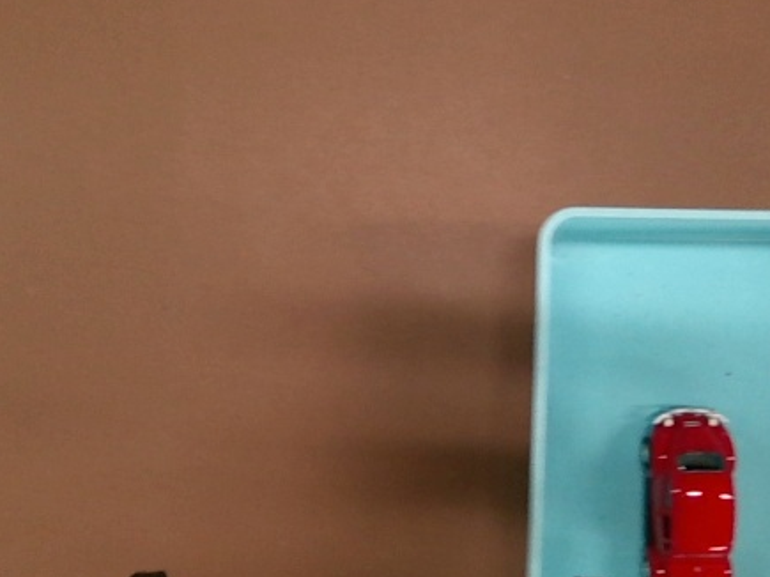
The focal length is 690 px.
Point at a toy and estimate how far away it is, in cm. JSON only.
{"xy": [687, 507], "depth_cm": 35.3}
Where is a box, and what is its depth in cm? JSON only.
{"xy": [737, 222], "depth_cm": 28.8}
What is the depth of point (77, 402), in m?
0.41
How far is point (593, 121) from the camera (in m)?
0.37
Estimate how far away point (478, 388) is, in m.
0.39
